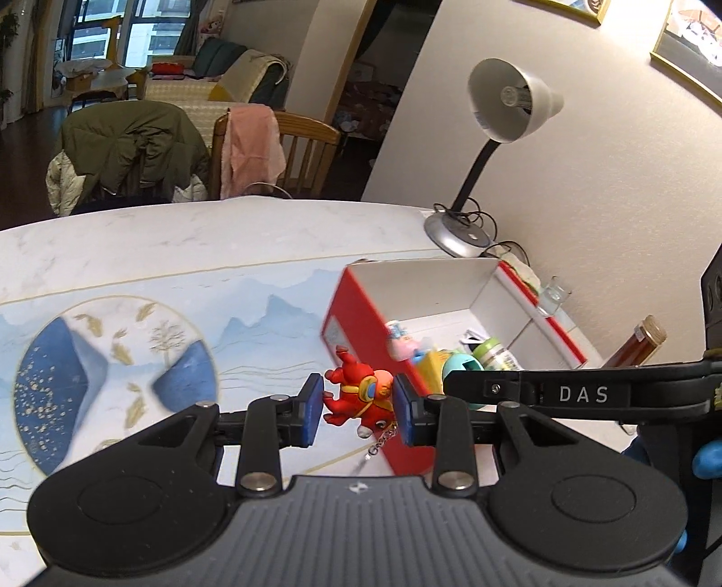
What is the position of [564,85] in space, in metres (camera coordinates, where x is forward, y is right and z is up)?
(0.620, 0.535, 0.558)

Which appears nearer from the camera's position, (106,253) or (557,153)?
(106,253)

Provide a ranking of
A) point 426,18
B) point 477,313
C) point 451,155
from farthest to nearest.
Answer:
point 426,18 → point 451,155 → point 477,313

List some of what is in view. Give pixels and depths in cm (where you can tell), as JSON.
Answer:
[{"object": "ring", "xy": [381, 445]}, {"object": "red box", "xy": [361, 325], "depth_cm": 33.8}, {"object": "desk lamp", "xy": [510, 104], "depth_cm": 44.5}, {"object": "teal sharpener", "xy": [458, 365]}, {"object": "table", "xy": [181, 244], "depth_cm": 45.3}, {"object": "yellow pack", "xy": [431, 361], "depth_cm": 37.5}]

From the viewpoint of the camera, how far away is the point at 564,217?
724 millimetres

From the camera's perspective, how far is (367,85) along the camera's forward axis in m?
3.667

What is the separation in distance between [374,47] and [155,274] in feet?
17.156

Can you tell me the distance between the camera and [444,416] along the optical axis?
0.299ft

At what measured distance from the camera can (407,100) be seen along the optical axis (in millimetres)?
1071

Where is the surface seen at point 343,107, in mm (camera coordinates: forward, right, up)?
(3178, -150, 2057)

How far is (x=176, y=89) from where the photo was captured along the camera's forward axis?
1.791 m

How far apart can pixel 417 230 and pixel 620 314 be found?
0.544m

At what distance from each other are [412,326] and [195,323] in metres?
0.296

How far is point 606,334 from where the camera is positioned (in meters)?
0.669

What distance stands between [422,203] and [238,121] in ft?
2.218

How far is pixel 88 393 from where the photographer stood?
25.4cm

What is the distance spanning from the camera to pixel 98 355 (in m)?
0.287

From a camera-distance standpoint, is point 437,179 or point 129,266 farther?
point 437,179
